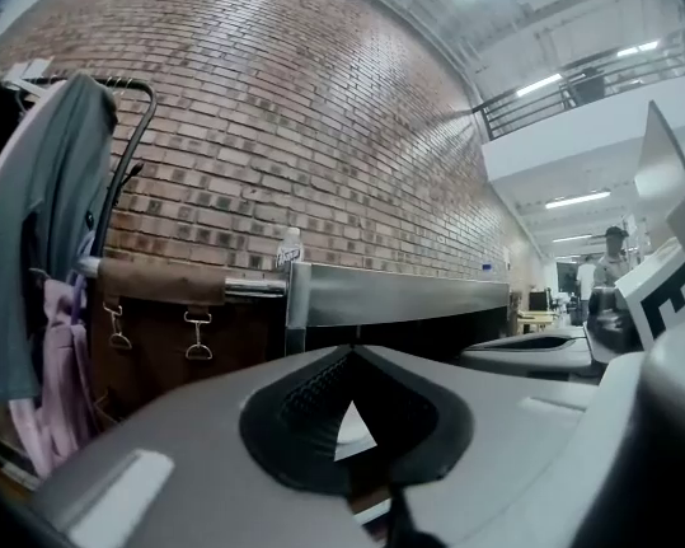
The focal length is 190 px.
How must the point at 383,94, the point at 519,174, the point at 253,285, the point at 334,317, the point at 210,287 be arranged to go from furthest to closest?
the point at 519,174, the point at 383,94, the point at 334,317, the point at 253,285, the point at 210,287

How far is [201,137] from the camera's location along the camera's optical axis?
1.656 ft

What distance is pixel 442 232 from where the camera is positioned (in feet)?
4.07

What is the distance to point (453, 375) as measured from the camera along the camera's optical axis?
0.219 ft

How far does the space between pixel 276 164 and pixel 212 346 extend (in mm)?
689

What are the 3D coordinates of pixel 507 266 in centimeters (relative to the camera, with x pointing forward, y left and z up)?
(221.9, -236.2, 5.9)

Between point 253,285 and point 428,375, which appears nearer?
point 428,375

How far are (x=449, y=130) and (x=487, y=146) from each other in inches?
42.57

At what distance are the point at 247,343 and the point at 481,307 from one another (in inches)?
20.82

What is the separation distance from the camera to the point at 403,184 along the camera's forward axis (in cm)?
103.6

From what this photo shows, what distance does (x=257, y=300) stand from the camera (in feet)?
0.80

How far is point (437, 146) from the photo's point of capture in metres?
1.31

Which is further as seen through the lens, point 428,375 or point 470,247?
point 470,247

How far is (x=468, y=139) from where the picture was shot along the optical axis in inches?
69.16

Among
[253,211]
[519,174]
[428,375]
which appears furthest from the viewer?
[519,174]

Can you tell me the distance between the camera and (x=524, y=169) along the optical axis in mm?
1578

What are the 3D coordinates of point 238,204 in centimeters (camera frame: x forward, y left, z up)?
(59.4, 36.3, 23.5)

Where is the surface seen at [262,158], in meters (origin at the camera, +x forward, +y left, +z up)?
(0.628, 0.312, 0.435)

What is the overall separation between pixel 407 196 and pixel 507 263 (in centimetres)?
233.8

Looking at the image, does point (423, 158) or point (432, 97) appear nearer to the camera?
point (423, 158)

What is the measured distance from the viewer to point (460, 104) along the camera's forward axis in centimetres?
184.5

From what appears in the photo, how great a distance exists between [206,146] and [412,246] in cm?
107.7

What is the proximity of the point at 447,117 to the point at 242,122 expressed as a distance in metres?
2.12
